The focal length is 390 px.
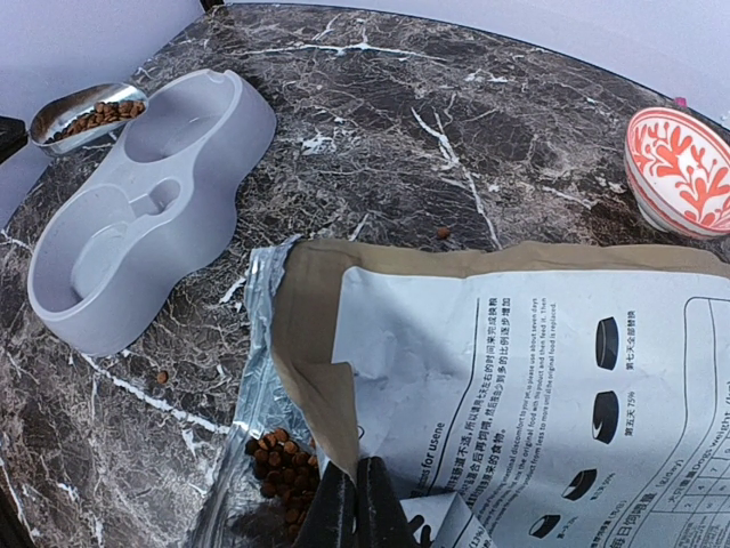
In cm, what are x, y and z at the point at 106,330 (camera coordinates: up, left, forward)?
(-4.3, 19.3, 26.1)

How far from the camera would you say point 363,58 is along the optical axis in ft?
1.259

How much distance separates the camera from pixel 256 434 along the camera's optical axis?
21.5 centimetres

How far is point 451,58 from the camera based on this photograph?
0.362 meters

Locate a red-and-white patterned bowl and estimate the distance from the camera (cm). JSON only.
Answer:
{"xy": [682, 168], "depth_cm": 23.7}

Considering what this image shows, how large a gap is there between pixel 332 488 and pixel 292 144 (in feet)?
1.034

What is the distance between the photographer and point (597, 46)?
33.4 centimetres

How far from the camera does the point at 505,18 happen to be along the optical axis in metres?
0.376

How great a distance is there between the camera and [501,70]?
13.53 inches

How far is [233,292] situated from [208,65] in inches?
13.59

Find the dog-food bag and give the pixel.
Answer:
[513, 343]

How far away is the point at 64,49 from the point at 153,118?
28.8cm

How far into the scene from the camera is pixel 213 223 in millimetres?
289

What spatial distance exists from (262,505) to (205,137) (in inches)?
10.76

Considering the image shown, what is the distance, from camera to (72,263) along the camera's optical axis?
0.314 metres

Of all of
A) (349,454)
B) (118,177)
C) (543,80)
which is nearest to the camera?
(349,454)

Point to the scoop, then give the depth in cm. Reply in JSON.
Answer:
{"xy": [84, 107], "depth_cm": 27.8}

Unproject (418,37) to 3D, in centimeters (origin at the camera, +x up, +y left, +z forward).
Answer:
(27.2, -7.3, 38.9)

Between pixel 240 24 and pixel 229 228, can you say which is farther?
pixel 240 24

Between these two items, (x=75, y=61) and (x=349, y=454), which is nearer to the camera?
(x=349, y=454)
